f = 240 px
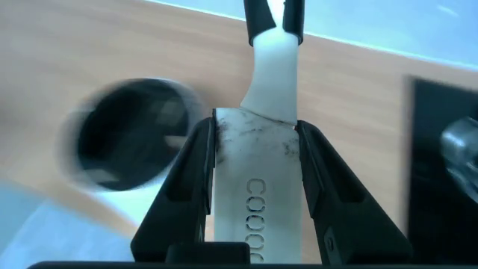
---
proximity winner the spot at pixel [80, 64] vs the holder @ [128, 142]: The holder @ [128, 142].
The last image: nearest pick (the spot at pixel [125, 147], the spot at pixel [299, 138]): The spot at pixel [299, 138].
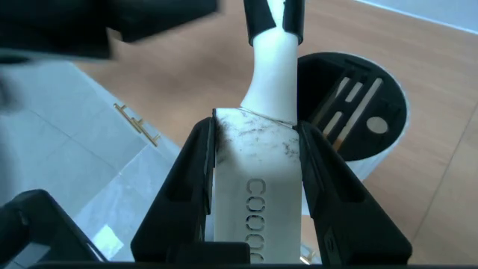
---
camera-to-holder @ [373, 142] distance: 238 mm.
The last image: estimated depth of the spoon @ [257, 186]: 127 mm.
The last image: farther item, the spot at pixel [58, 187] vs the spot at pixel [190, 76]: The spot at pixel [58, 187].
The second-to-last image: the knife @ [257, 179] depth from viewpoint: 129 mm.
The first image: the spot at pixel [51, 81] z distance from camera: 620 mm.
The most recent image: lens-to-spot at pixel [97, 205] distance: 1378 mm.
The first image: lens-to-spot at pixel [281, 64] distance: 135 mm.
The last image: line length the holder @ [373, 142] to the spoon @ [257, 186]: 167 mm.
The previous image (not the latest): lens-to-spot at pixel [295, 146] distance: 130 mm.
